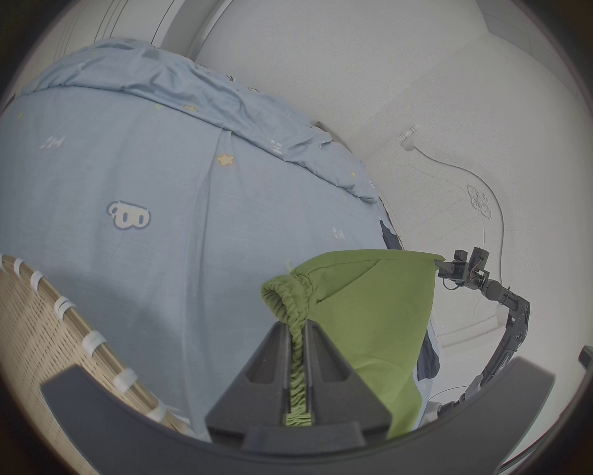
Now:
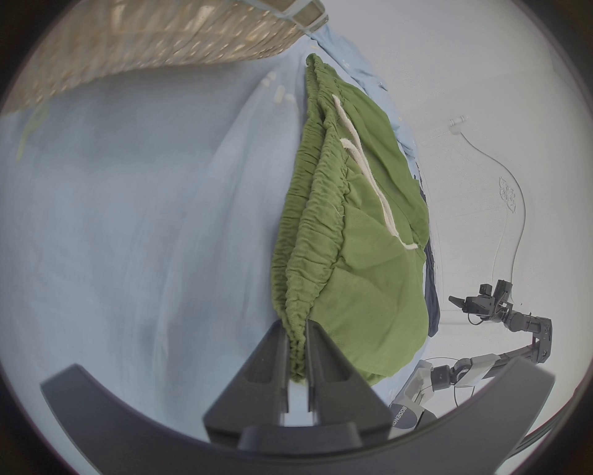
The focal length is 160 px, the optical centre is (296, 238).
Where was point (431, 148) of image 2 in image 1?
[388, 173]
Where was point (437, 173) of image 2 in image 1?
[401, 200]
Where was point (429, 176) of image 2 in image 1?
[394, 205]
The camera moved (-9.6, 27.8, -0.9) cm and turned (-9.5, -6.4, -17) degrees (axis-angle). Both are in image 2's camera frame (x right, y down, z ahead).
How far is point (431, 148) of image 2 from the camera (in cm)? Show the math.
In image 1: (388, 173)
Lens distortion: too large to triangulate
Depth ~ 88.8 cm
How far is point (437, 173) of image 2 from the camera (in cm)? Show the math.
In image 1: (401, 200)
Lens distortion: too large to triangulate
Depth ~ 83.6 cm
